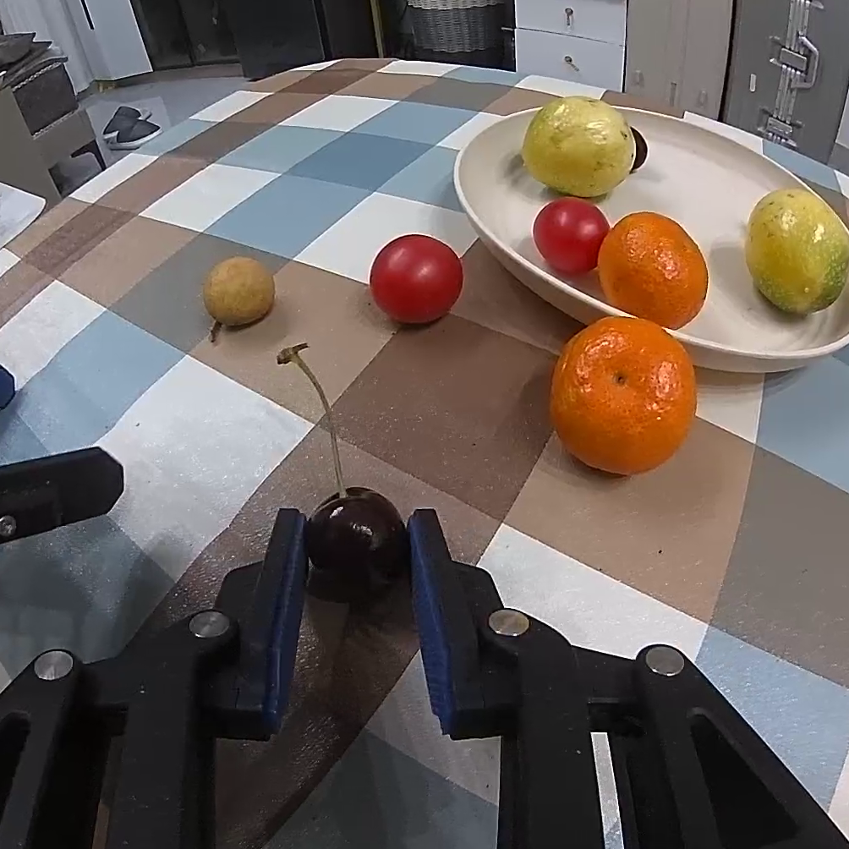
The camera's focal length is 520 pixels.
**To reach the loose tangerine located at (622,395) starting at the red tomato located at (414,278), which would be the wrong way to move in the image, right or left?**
Left

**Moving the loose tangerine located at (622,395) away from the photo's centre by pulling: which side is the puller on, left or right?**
Right

